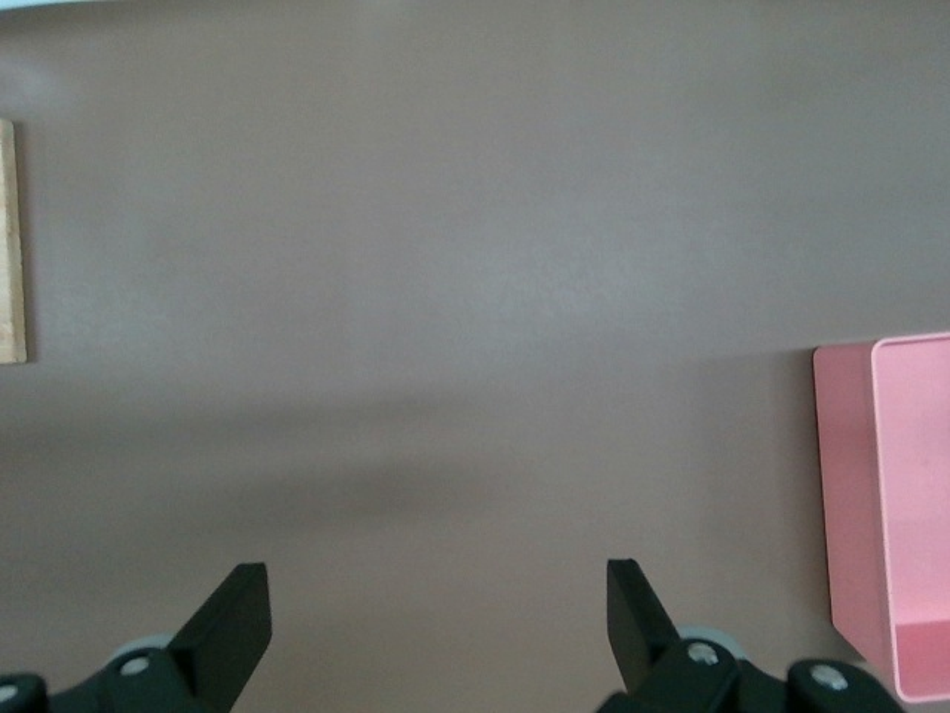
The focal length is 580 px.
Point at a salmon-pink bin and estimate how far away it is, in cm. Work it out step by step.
Location: (879, 550)
Endpoints: (881, 339), (881, 672)
Apparent size = 672 - 339 = 333 px
Actual size ~ 31.5 cm
Distance = focal length * actual size / apparent size = 580 * 31.5 / 333 = 54.9 cm
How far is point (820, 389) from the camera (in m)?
0.578
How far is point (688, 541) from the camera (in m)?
0.593
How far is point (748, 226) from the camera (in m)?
0.580
